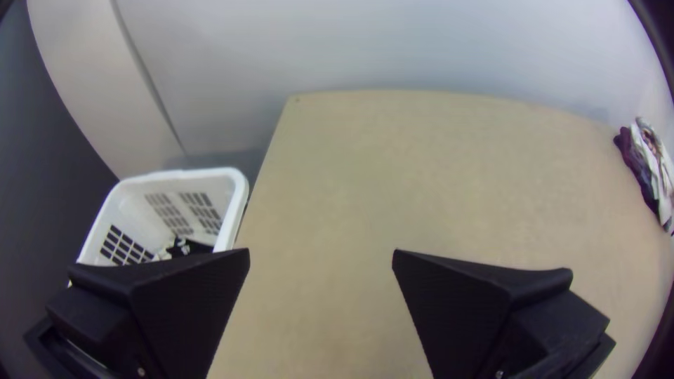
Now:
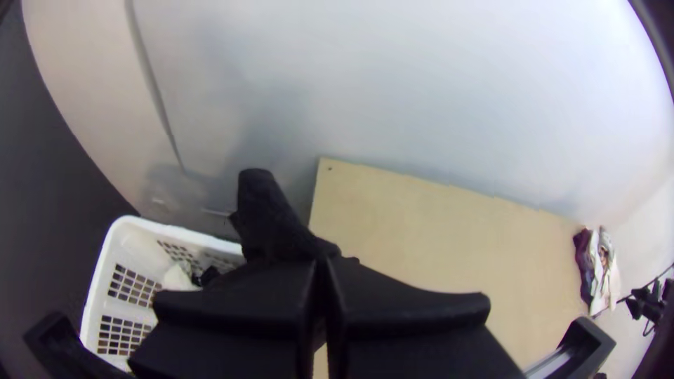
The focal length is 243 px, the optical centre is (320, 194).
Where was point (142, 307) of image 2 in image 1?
hidden
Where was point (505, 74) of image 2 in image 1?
out of view
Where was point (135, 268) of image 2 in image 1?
[131, 233]
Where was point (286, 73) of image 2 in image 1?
[235, 27]
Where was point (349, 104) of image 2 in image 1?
[293, 33]
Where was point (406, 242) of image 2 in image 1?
[384, 138]
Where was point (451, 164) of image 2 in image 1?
[428, 69]
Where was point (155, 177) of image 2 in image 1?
hidden
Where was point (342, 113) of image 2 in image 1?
[292, 44]
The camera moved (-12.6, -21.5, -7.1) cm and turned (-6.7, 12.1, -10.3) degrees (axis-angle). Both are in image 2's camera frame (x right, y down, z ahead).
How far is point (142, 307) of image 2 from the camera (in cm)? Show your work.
Same point in image 1: hidden, so can't triangulate
Depth by eye ≈ 43.9 cm
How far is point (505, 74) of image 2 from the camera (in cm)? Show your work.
Same point in image 1: out of view, so can't triangulate
Depth by eye ≈ 30.7 cm
